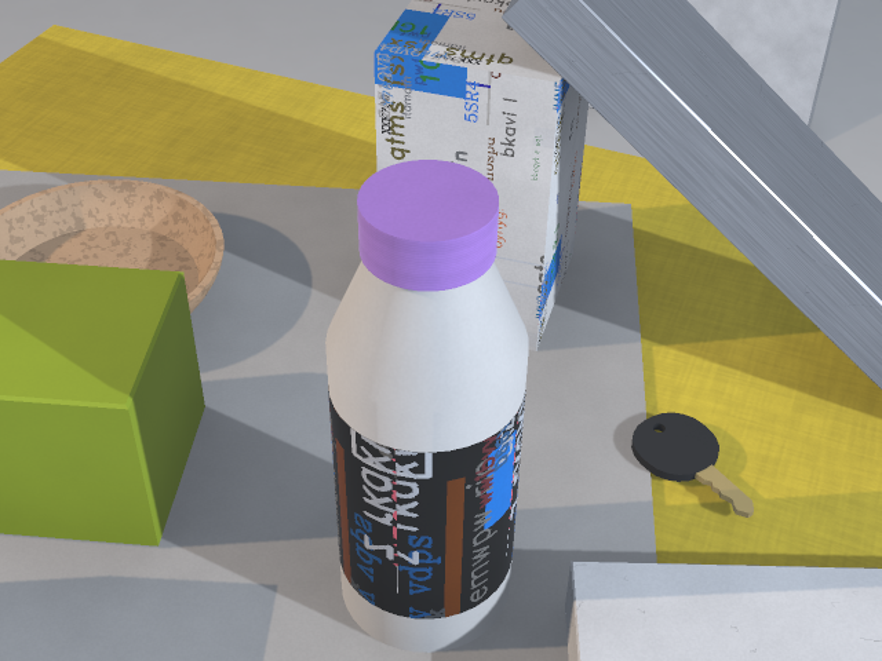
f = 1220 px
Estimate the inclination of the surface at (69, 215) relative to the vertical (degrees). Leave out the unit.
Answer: 34
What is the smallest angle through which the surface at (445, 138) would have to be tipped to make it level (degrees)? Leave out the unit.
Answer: 90
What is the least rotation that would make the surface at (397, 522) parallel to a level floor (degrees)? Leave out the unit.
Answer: 90
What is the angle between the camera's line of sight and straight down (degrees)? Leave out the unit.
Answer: 49
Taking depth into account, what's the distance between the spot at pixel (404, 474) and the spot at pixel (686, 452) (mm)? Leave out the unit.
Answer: 129
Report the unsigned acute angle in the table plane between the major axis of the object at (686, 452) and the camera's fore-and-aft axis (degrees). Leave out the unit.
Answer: 35
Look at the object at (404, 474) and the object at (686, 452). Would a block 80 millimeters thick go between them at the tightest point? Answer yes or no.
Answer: no
